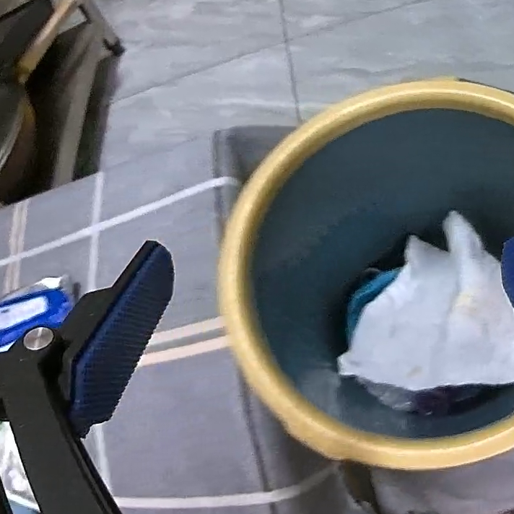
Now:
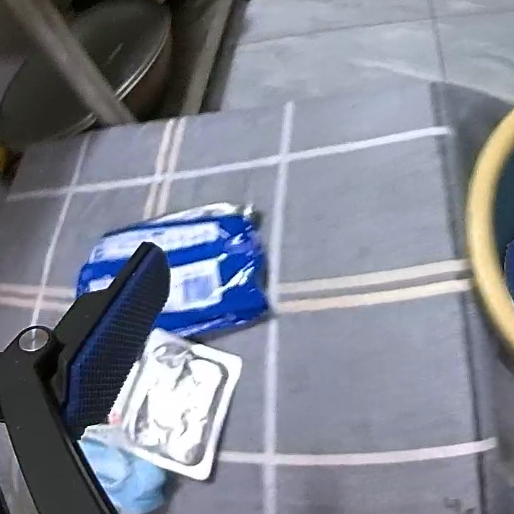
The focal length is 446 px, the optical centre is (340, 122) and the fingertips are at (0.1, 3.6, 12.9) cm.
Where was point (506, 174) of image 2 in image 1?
[269, 220]
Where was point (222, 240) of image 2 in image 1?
[50, 311]
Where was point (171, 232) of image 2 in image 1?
[14, 309]
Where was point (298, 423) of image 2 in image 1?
[123, 470]
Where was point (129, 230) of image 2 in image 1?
out of view
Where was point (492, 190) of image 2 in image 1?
[246, 241]
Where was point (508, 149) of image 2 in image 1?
[265, 195]
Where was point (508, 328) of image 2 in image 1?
[260, 385]
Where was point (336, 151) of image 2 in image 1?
[134, 215]
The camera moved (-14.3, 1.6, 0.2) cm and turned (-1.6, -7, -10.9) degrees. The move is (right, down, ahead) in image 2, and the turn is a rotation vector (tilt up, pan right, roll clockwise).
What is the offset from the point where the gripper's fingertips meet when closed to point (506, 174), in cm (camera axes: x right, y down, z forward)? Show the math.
In image 1: (269, 220)
Lens distortion: small
With the camera's turn undone = (269, 220) rotated by (1.6, 7, 10.9) degrees = (308, 196)
Shift in x = 308 - 506 = -198 px
Pixels from centre = 308 - 340 = -32 px
Depth = (focal length · move right - pixels from centre · move ahead) / shift = (446 · (-14.3) - (-32) · 0.2) / (-198) = (-6377.8 - (-6.4)) / (-198) = -6371.4 / (-198) = 32.2 cm
Right of the camera ≈ 12.6 cm
Down from the camera ≈ 3.9 cm
Offset = (right, down, depth) - fingertips = (12.6, 3.9, 32.2) - (0.1, 3.6, 12.9) = (12.5, 0.3, 19.3) cm
Between the fingers? no
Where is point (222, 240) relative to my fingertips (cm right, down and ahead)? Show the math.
In image 1: (50, 311)
Lens distortion: too large to triangulate
Estimated depth ≈ 31.9 cm
Right of the camera ≈ -8.9 cm
Down from the camera ≈ 8.8 cm
Offset = (right, down, depth) - fingertips = (-8.9, 8.8, 31.9) - (0.1, 3.6, 12.9) = (-9.0, 5.2, 19.0) cm
Between the fingers? no
